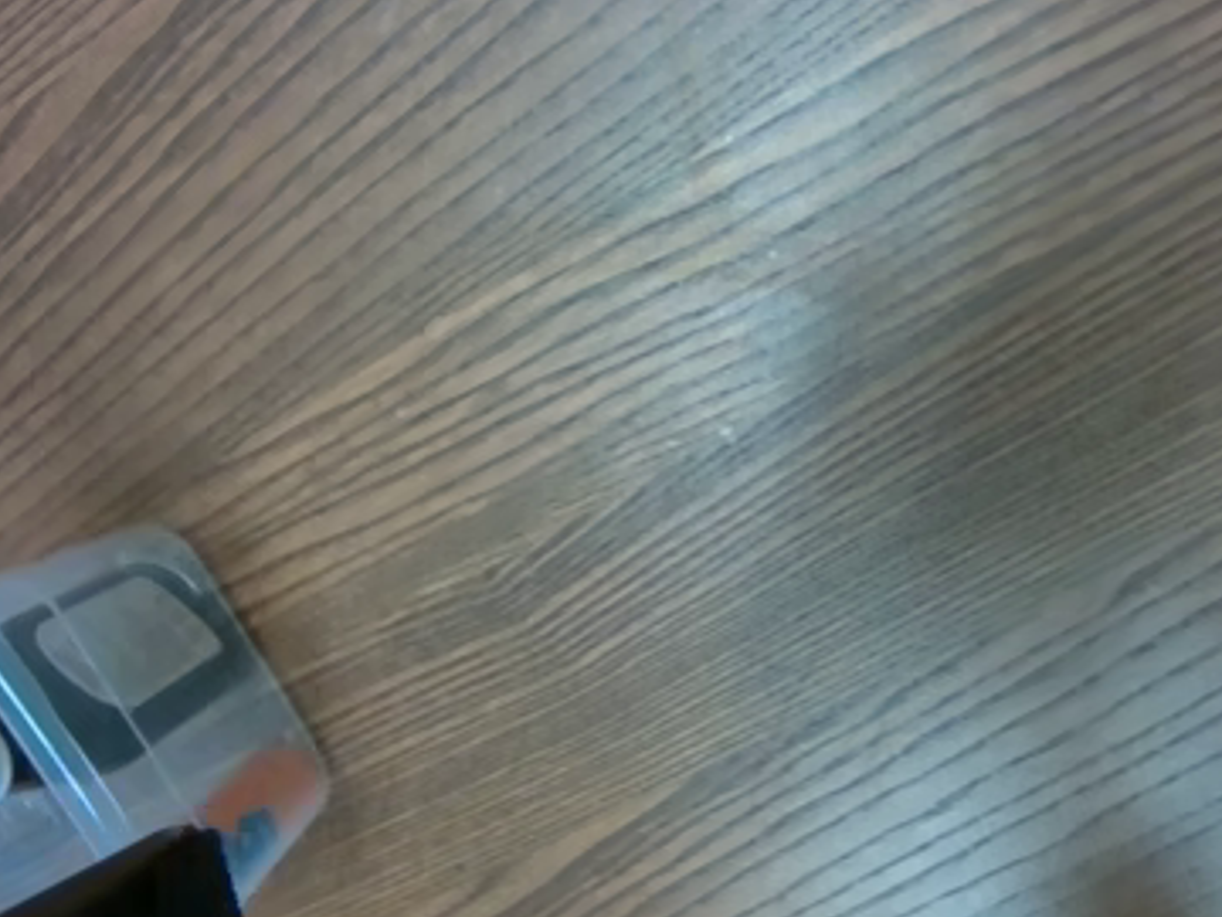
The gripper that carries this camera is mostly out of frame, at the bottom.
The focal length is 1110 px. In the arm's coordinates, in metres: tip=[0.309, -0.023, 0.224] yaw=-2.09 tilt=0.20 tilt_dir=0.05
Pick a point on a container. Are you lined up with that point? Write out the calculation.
Container: pixel (22, 714)
Spot straight below the gripper: (834, 401)
Gap right in the picture ≈ -0.190 m
Gap up in the picture ≈ -0.063 m
Picture right, in the arm's axes = (cos(yaw), sin(yaw)) = (cos(-2.09), sin(-2.09)) = (-0.496, -0.868)
Picture up, in the arm's axes = (-sin(yaw), cos(yaw)) = (0.868, -0.496)
Move = gap right × picture right + gap up × picture up = -0.190 × (-0.496, -0.868) + (-0.063) × (0.868, -0.496) = (0.040, 0.196) m
New position = tip + move = (0.309, -0.023) + (0.040, 0.196) = (0.349, 0.173) m
Distance to move = √(0.040² + 0.196²) = 0.200 m
Lined up (within 0.02 m)? 0.200 ≥ 0.02, so no
